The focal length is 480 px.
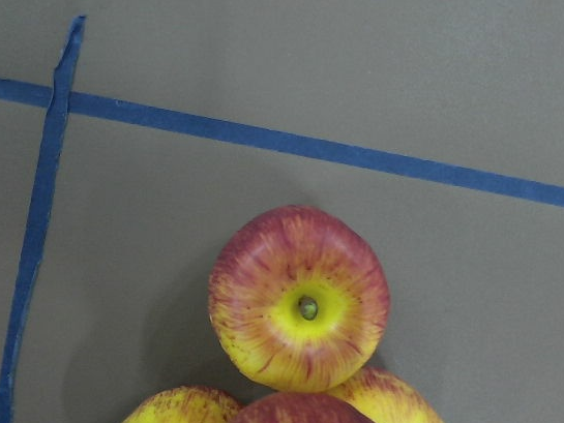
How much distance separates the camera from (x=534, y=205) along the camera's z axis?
233 mm

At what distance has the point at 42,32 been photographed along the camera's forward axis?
0.659 ft

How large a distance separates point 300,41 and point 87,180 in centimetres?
11.2

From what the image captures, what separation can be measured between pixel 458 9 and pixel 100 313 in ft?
0.699

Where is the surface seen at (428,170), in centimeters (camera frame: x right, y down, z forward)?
(6.8, -1.9, 22.5)

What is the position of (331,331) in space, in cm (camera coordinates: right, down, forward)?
(1.7, 4.1, 16.3)

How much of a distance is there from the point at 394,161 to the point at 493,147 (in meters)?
0.049

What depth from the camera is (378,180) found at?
222 millimetres

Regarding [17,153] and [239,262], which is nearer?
[239,262]

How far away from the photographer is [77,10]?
203 mm

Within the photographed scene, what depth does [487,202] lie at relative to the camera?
230 millimetres

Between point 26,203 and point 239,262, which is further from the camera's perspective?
point 26,203

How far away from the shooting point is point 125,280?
0.208 metres

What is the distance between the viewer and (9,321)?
203 millimetres

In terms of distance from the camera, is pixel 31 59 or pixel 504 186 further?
pixel 504 186

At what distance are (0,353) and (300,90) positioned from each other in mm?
173

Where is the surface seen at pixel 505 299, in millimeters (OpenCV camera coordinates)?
(107, 42, 233)

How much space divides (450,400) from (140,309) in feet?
0.496

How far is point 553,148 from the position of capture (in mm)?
234

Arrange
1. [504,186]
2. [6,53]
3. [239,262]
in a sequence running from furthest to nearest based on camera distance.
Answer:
[504,186], [6,53], [239,262]

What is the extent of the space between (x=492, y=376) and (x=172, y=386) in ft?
0.495

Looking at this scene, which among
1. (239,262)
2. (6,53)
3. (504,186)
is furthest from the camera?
(504,186)

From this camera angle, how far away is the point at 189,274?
21.2 cm
